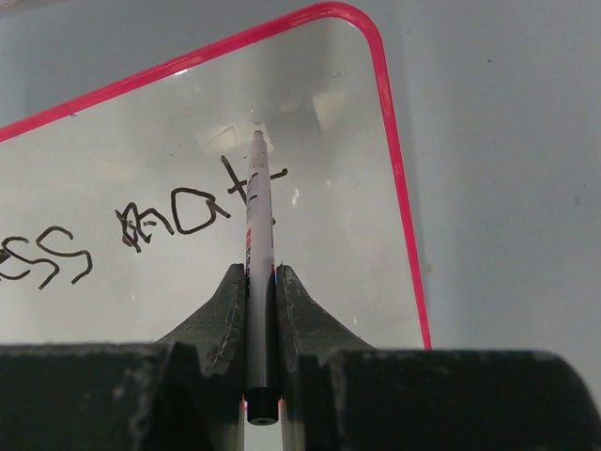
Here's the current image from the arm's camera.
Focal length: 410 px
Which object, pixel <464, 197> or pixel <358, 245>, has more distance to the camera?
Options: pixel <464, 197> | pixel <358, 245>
pixel <464, 197>
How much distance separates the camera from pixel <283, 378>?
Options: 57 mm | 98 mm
98 mm
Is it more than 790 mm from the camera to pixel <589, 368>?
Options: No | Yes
No
